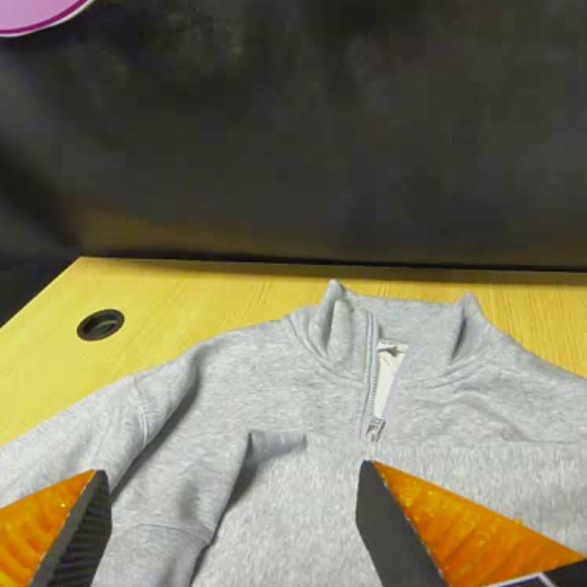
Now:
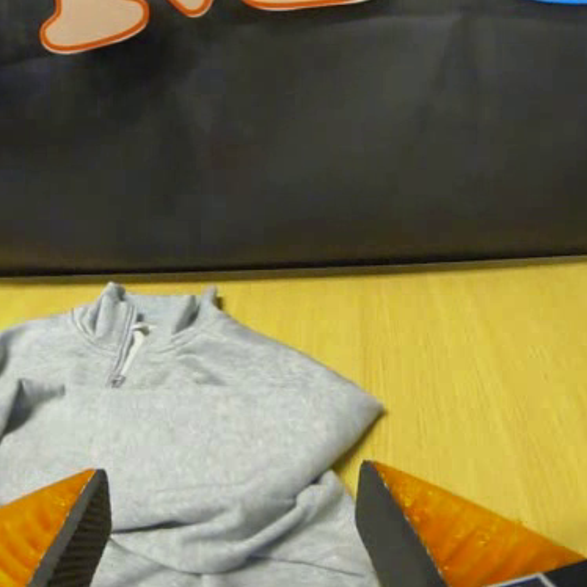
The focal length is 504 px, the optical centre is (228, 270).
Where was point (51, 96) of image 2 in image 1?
[265, 34]
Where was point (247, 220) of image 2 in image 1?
[518, 212]
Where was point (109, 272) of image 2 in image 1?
[315, 262]
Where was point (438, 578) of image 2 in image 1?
on the gripper
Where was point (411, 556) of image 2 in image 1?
on the gripper
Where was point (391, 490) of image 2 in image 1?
on the gripper
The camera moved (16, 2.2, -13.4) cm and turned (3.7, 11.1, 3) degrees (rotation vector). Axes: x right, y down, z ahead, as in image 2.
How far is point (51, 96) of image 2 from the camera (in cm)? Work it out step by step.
Same point in image 1: (265, 34)
Lens distortion: too large to triangulate
Estimated depth ≈ 52.8 cm
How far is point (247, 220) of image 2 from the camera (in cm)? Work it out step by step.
Same point in image 1: (518, 212)
Lens distortion: too large to triangulate
Estimated depth ≈ 59.3 cm
